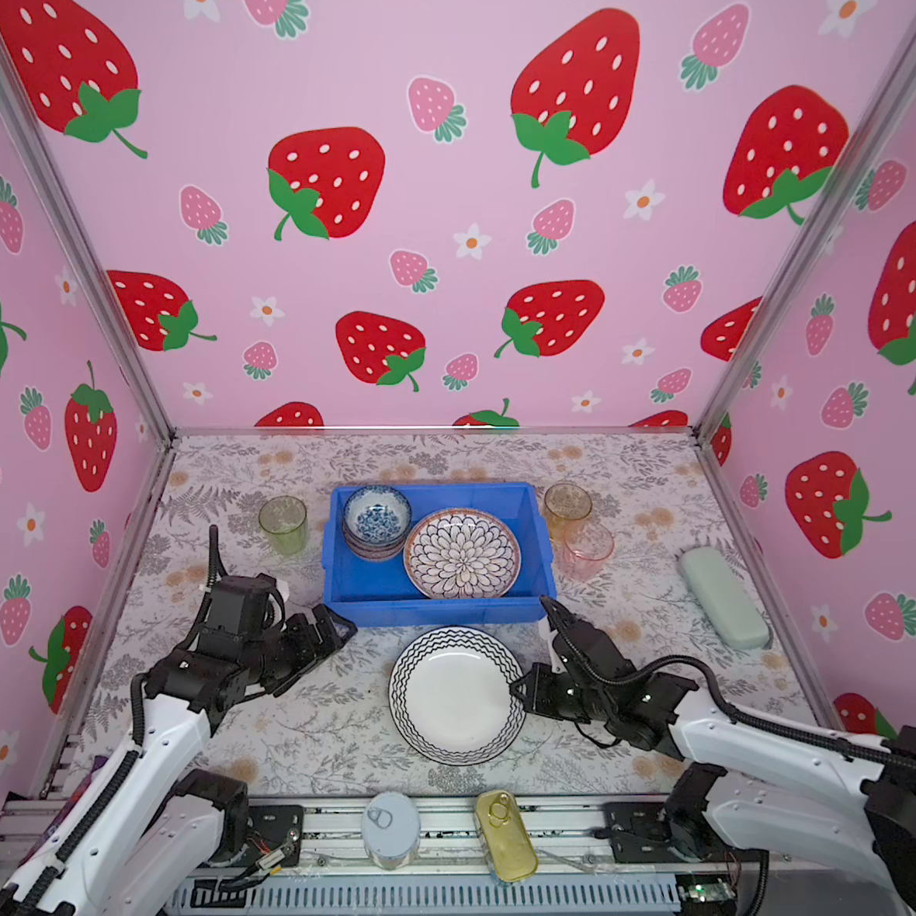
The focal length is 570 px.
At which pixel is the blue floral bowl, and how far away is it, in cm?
(376, 515), 100.8 cm
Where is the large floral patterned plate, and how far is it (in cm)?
(453, 554), 102.7 cm
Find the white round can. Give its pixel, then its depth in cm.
(391, 822), 71.7 cm
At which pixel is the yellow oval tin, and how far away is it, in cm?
(515, 859), 69.6 cm
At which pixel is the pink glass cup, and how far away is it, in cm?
(587, 549), 103.6 cm
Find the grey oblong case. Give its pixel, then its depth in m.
(707, 572), 0.982 m
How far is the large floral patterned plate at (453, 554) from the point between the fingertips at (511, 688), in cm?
26.0
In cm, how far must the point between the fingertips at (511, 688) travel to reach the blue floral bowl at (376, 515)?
36.4
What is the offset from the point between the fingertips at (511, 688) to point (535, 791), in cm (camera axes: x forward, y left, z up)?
-6.2, -2.1, -12.2
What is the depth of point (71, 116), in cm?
80.9
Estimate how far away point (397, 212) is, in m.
0.921
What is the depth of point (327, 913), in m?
0.707
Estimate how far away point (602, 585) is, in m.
1.006
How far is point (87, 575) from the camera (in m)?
1.028
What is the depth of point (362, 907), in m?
0.711
